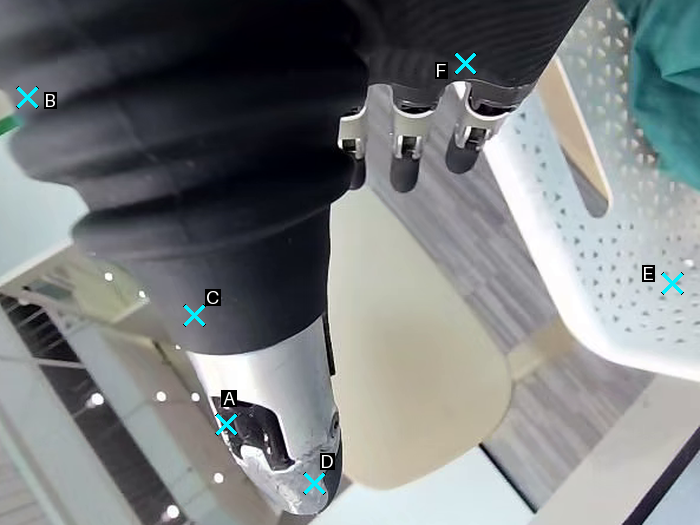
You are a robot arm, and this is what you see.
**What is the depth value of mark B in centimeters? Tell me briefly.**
Around 5 cm.

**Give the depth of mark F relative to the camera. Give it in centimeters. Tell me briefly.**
Maybe 7 cm.

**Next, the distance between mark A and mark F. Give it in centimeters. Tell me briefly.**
Around 9 cm, point to point.

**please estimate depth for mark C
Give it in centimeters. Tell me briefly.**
Maybe 6 cm.

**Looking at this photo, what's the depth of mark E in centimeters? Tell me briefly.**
The depth is 22 cm.

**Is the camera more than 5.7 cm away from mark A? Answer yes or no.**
Yes.

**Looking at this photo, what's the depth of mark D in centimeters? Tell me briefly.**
Its depth is about 8 cm.

